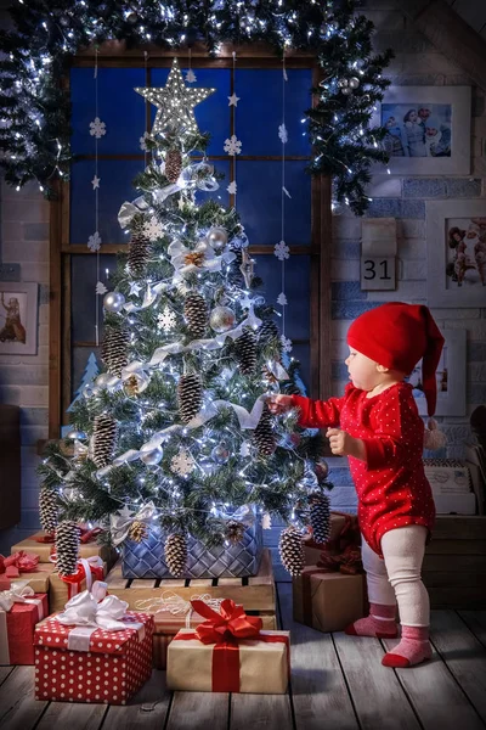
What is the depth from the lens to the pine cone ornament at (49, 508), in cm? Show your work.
Opposite edges: (48, 488), (48, 534)
Physical size across the line of sight: about 16.9 cm
Apparent size = 534 - 488 = 46 px
Focal length: about 880 px
Distance from the camera = focal length * physical size / apparent size = 880 * 16.9 / 46 = 323.3 cm
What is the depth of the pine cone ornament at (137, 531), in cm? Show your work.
Opposite edges: (137, 519), (137, 543)
Physical size across the line of sight: about 8.2 cm
Apparent size = 543 - 519 = 24 px
Distance from the camera = focal length * physical size / apparent size = 880 * 8.2 / 24 = 300.7 cm
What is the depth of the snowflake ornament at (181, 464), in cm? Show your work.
Opposite edges: (190, 453), (173, 472)
Physical size across the line of sight: about 8.9 cm
Apparent size = sqrt((190 - 173)^2 + (472 - 453)^2) = 25 px
Distance from the camera = focal length * physical size / apparent size = 880 * 8.9 / 25 = 313.3 cm
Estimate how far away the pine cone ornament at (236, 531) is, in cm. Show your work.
Opposite edges: (234, 520), (234, 545)
Physical size across the line of sight: about 8.6 cm
Apparent size = 545 - 520 = 25 px
Distance from the camera = focal length * physical size / apparent size = 880 * 8.6 / 25 = 302.7 cm
